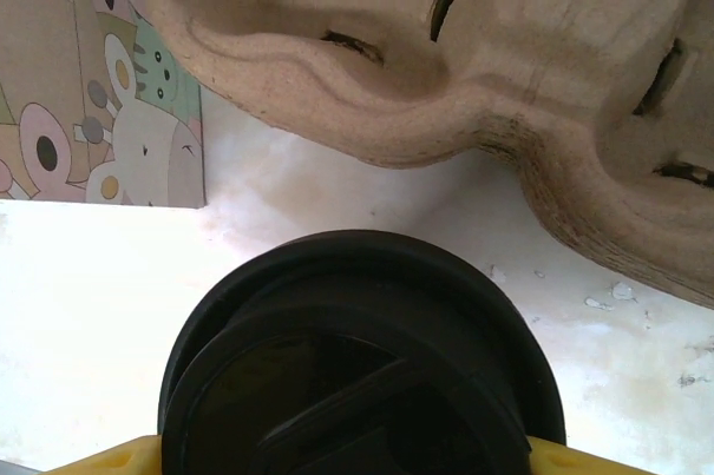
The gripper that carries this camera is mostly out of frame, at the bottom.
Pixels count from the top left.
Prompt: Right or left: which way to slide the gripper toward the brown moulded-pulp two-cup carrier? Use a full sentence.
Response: Aligning the TCP with the brown moulded-pulp two-cup carrier requires a shift to the right.

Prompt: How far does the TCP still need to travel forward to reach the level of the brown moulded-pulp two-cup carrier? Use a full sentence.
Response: Looking down the gripper's axis, the fingertips are behind the brown moulded-pulp two-cup carrier by 44 millimetres.

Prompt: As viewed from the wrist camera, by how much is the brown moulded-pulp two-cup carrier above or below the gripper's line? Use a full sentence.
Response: In the end effector frame, the vertical misalignment between the approach axis and the brown moulded-pulp two-cup carrier is 67 millimetres up.

